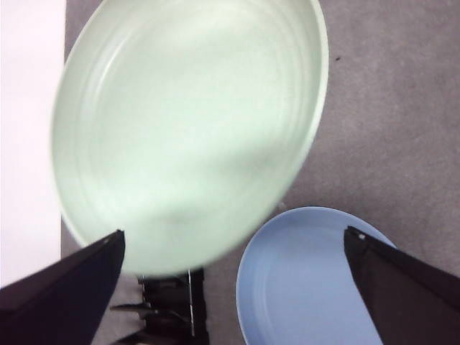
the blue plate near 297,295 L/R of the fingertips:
right
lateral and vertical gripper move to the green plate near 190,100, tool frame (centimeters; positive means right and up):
-3, 4
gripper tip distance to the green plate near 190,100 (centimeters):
14
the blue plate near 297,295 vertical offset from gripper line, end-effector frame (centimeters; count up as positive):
-18
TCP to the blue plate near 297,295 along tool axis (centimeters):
18
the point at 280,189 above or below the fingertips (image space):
above
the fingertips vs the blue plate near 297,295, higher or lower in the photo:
higher
